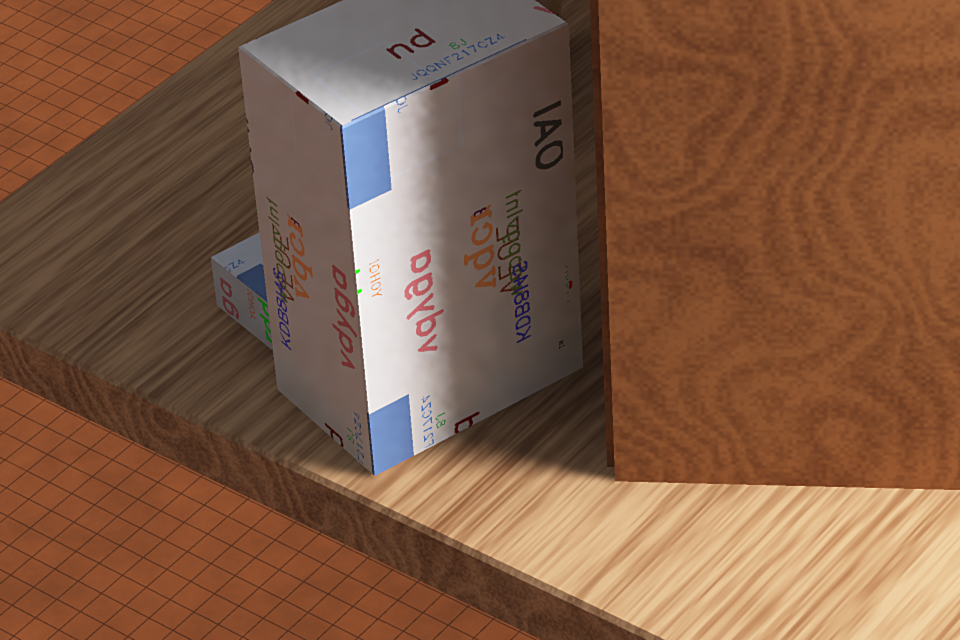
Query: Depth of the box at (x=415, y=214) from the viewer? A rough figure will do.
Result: 1.2 m
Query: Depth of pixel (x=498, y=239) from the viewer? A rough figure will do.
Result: 1.3 m
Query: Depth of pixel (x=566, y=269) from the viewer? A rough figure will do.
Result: 1.3 m
